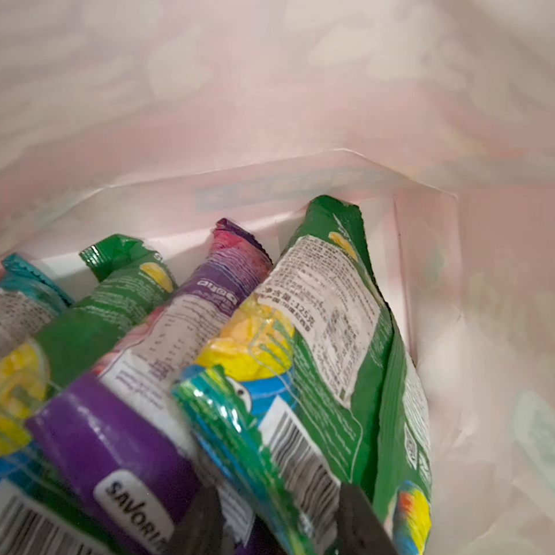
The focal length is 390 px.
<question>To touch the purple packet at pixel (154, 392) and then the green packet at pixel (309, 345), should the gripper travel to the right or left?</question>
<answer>right</answer>
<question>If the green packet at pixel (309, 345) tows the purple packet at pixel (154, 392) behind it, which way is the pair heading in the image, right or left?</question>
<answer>right</answer>
